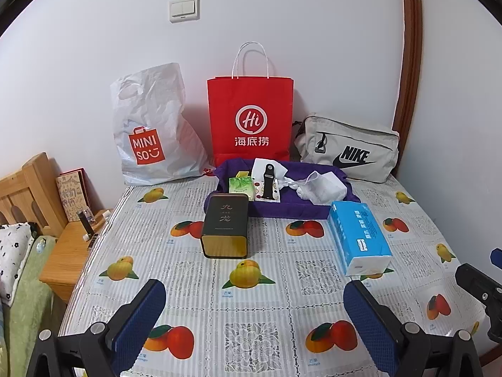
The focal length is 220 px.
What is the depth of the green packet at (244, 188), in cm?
51.0
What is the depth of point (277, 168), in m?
0.535
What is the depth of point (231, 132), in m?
0.571
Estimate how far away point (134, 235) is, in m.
0.430
